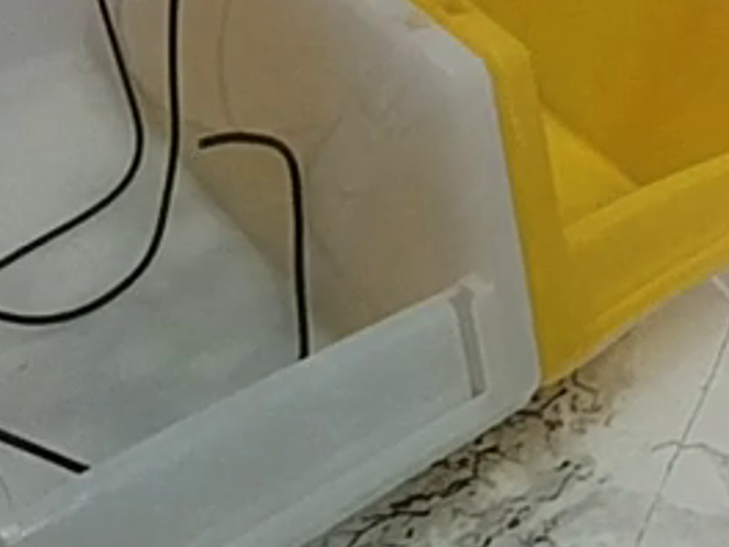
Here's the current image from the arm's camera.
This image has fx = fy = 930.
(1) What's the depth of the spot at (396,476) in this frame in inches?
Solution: 6.3
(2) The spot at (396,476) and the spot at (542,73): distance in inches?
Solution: 6.9
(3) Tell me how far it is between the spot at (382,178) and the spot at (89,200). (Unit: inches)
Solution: 3.3
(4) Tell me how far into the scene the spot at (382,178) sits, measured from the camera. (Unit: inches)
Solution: 7.0
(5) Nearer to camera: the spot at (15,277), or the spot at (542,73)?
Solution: spot at (15,277)
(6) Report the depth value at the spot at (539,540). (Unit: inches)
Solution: 7.5
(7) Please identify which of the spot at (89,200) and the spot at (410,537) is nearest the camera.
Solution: spot at (410,537)
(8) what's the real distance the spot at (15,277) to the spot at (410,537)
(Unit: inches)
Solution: 4.1
